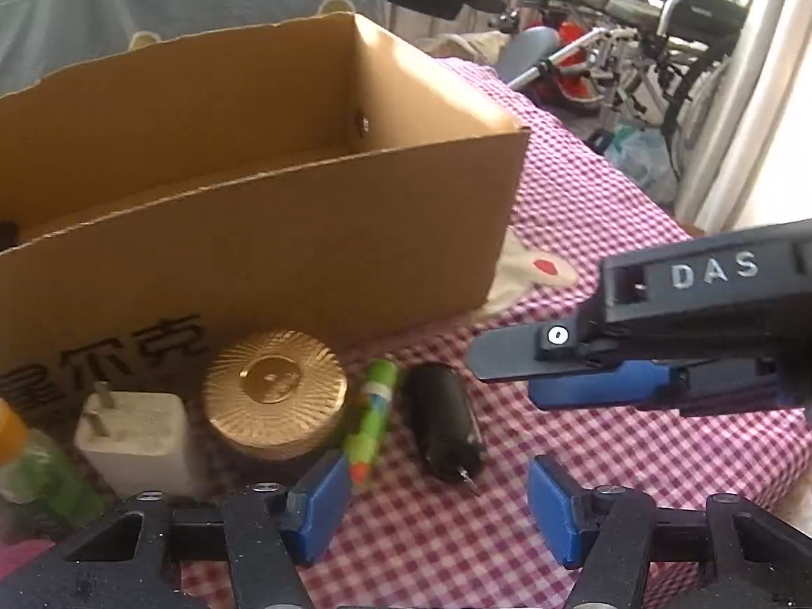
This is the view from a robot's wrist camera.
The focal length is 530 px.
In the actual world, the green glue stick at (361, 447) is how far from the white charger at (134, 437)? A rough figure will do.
9 centimeters
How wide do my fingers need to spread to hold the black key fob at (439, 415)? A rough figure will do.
3 centimeters
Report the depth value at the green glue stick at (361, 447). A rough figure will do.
21 centimeters
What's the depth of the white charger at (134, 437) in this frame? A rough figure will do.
16 centimeters
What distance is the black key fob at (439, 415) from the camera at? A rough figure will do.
22 centimeters
